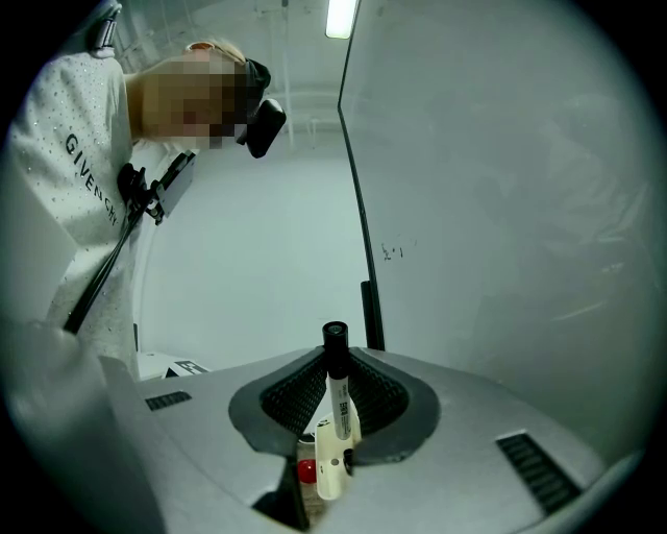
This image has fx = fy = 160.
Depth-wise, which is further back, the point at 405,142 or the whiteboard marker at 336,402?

Between the point at 405,142 and the whiteboard marker at 336,402, the greater distance from the camera belongs to the point at 405,142.

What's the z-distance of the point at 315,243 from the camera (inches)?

As far as I can tell, the point at 315,243 is 56.9 in from the camera.

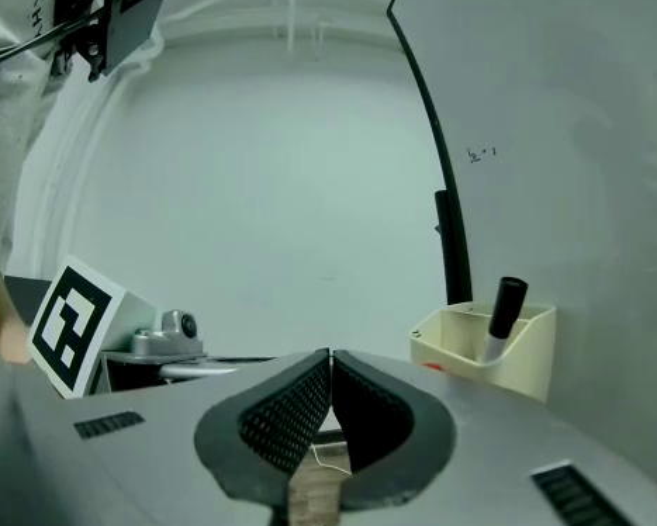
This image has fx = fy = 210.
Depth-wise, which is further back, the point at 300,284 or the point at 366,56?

Between the point at 300,284 and the point at 366,56, the greater distance from the camera belongs to the point at 366,56.

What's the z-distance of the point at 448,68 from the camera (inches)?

As far as I can tell, the point at 448,68 is 9.5 in from the camera.

